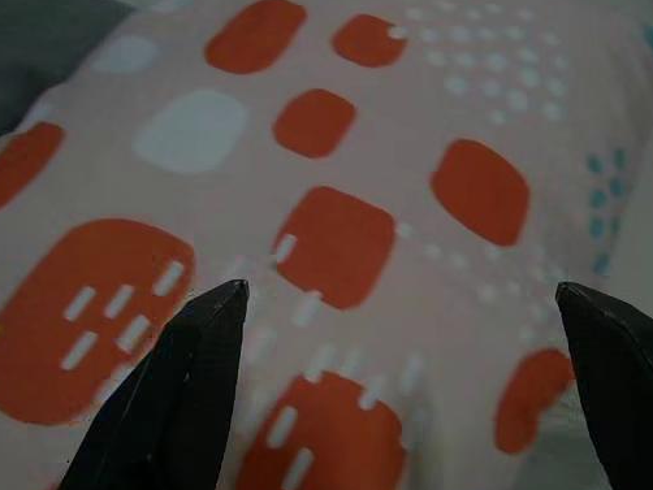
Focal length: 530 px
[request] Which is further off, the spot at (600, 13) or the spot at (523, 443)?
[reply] spot at (600, 13)
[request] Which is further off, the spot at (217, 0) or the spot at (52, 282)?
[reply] spot at (217, 0)
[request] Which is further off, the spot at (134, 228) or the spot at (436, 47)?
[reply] spot at (436, 47)
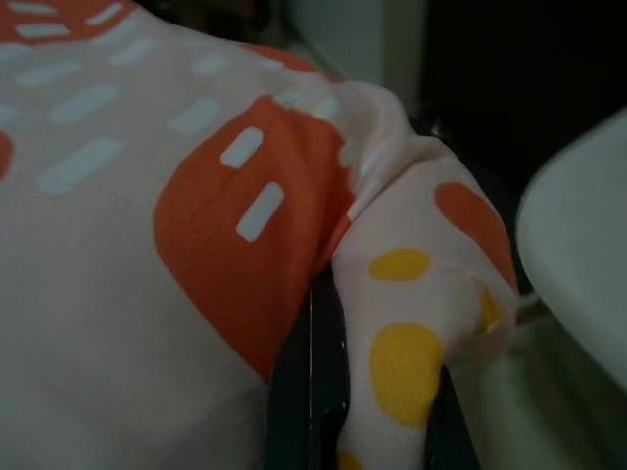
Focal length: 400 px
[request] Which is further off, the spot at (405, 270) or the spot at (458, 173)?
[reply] spot at (458, 173)
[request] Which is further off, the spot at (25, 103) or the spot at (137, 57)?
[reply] spot at (137, 57)
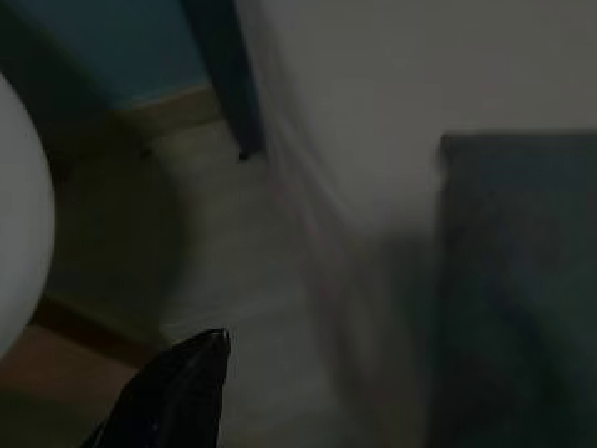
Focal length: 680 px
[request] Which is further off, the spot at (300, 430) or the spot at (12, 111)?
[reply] spot at (300, 430)
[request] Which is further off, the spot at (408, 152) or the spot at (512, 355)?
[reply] spot at (408, 152)
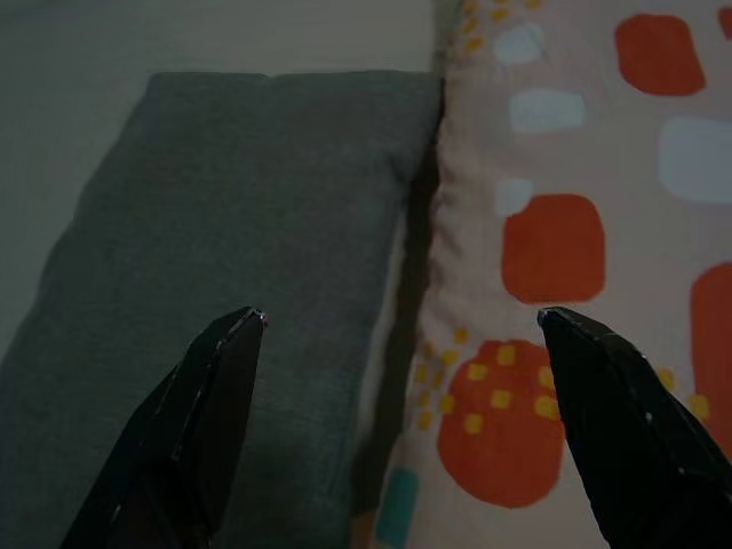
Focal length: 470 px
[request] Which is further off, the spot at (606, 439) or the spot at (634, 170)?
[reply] spot at (634, 170)
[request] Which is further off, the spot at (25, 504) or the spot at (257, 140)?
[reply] spot at (257, 140)
